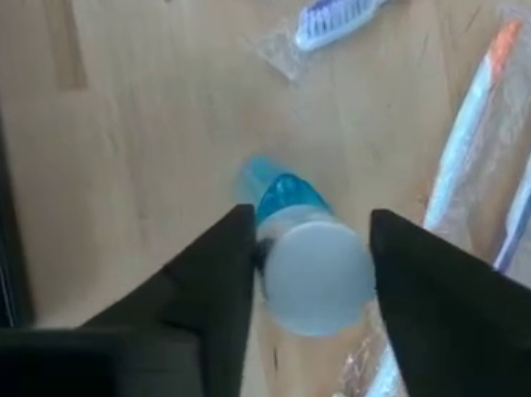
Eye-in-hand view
Prompt: Before the grasp: does the white cap at pixel x=319, y=287 fit within a 1.1cm grip aperture?
[A] Yes [B] No
Response: B

Prompt: Please tell me the depth of the white cap at pixel x=319, y=287 as seen from the camera.
[A] 9.3cm [B] 13.6cm
Response: A

Prompt: How far is the small blue bottle at pixel x=313, y=256 from where the picture was taken?
[A] 15.3cm [B] 9.3cm
Response: B

